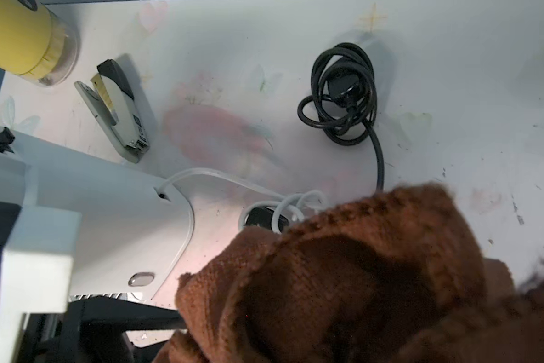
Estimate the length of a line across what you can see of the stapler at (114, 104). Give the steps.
Actual span ~ 14.2 cm
Edges: (95, 74), (145, 151)
Apparent span = sqrt((145 - 95)**2 + (151 - 74)**2) = 92 px
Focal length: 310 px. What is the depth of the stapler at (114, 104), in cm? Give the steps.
Depth = focal length * actual span / apparent span = 310 * 14.2 / 92 = 47.8 cm
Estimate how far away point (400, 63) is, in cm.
36.0
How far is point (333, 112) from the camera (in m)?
0.364
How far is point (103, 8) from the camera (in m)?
0.515
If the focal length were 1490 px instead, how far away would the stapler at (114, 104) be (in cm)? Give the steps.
Depth = focal length * actual span / apparent span = 1490 * 14.2 / 92 = 230.0 cm
